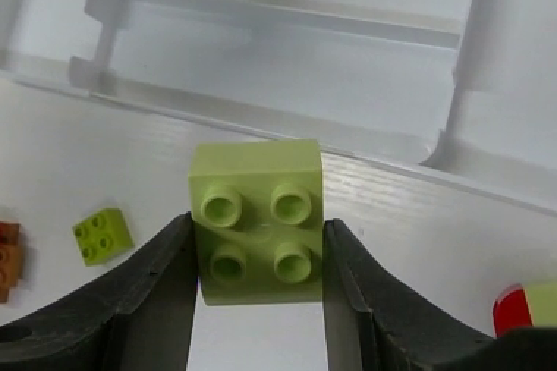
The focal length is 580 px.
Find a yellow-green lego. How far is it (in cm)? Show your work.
Position in the image: (258, 213)
Edges: (253, 142), (260, 303)
Size in the image = √((260 - 253)² + (303 - 142)²) = 161 px
Actual size ≈ 4.0 cm
Distance from the camera = focal length · actual size / size in the image = 580 · 4.0 / 161 = 14.4 cm
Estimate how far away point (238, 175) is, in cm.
13.4
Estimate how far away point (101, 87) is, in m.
0.44
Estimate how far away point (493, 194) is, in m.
0.34
